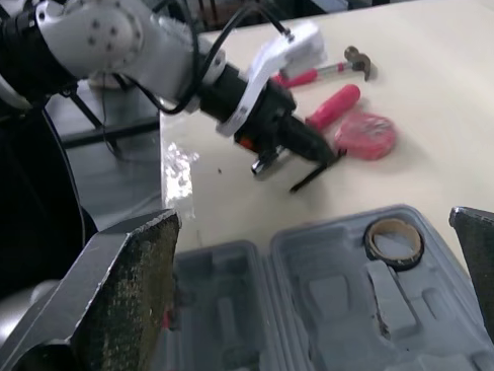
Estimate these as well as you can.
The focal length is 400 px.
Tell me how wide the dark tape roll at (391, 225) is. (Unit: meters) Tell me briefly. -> Around 0.043 m across.
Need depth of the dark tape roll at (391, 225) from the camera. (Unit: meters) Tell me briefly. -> 0.307 m or so.
